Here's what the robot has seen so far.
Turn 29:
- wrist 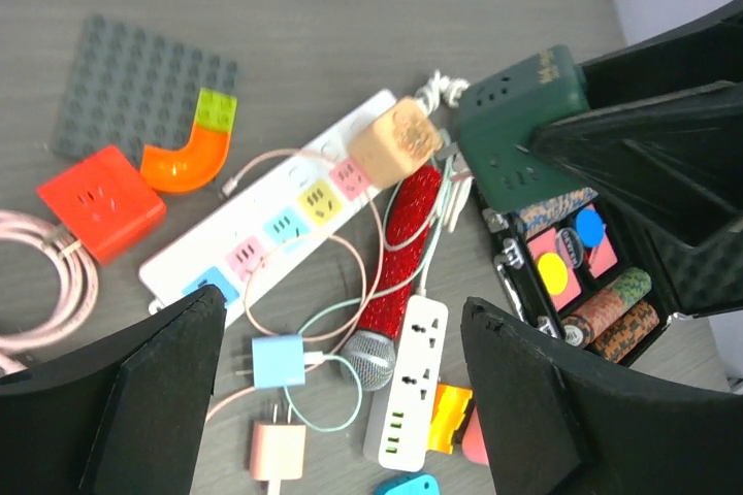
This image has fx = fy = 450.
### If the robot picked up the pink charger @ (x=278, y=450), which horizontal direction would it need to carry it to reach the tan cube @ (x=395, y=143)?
Right.

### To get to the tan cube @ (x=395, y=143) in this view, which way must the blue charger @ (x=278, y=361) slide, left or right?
Right.

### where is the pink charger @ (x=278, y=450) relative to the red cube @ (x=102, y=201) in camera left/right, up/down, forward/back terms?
Right 112 millimeters, down 196 millimeters and forward 54 millimeters.

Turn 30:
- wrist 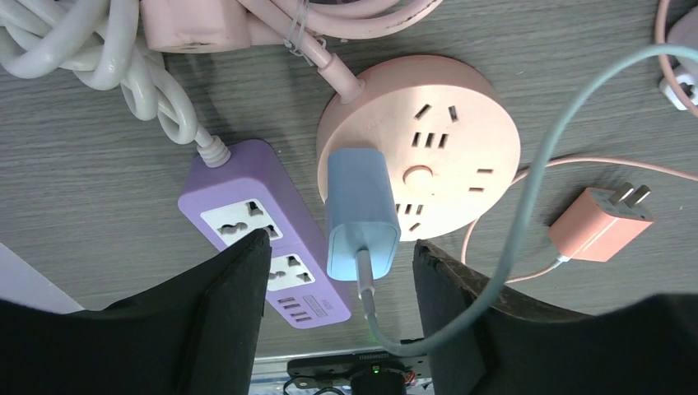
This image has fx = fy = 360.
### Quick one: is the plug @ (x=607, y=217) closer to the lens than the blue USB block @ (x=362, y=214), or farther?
Farther.

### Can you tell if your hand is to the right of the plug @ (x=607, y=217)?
Nope.

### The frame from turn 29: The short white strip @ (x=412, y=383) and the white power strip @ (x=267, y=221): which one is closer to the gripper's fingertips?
The white power strip.

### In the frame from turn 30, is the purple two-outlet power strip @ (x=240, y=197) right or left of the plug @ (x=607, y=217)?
Left.

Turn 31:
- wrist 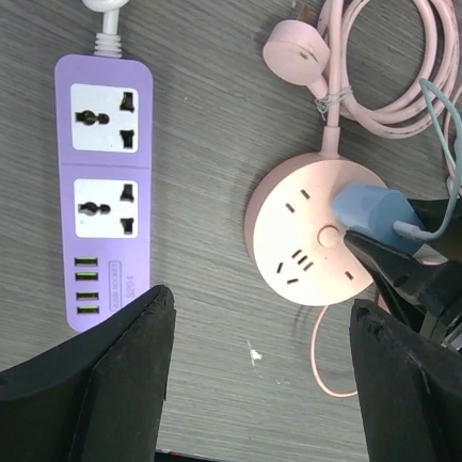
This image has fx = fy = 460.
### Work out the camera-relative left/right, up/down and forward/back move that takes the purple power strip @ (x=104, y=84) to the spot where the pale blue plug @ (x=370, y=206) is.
Right 141 millimeters, down 62 millimeters and forward 13 millimeters.

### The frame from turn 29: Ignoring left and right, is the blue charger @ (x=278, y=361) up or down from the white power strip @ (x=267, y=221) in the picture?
Down.

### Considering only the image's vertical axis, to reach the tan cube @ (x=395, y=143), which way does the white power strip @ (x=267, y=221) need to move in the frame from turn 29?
Up.

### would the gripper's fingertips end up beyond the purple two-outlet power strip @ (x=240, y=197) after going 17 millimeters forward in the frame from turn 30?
Nope.

